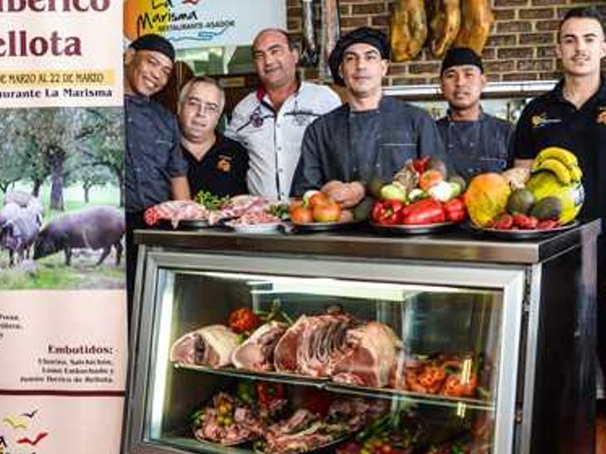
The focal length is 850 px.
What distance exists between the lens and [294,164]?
380cm

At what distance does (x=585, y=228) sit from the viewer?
7.81 ft

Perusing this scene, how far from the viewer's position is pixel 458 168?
3.79 meters

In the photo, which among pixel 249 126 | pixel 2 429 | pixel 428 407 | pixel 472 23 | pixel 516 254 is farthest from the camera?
pixel 472 23

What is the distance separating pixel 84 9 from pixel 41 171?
1.82ft

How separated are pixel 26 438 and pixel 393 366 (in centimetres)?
136

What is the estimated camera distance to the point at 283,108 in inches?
151

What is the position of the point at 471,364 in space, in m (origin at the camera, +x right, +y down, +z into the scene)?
(0.45, 0.37, 2.29)

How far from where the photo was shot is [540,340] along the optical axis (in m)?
2.00

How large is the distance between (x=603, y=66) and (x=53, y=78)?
11.5 feet

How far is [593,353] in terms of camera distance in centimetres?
263

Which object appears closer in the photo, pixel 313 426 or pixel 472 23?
pixel 313 426

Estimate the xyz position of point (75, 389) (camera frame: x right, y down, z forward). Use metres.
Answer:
(-0.76, 0.55, 2.92)

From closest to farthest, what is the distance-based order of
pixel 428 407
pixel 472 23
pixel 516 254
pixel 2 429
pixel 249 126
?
pixel 516 254
pixel 428 407
pixel 2 429
pixel 249 126
pixel 472 23

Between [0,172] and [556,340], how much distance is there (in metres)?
1.89

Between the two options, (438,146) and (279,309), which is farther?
(438,146)

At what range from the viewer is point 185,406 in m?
2.72

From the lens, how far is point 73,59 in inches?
112

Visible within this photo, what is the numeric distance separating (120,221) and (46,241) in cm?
26

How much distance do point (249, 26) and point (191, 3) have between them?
39 cm

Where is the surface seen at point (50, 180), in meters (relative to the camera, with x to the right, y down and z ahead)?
(-0.85, -0.16, 2.92)

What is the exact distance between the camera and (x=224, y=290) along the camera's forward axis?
2.75 metres

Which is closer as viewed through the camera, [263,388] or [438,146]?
[263,388]
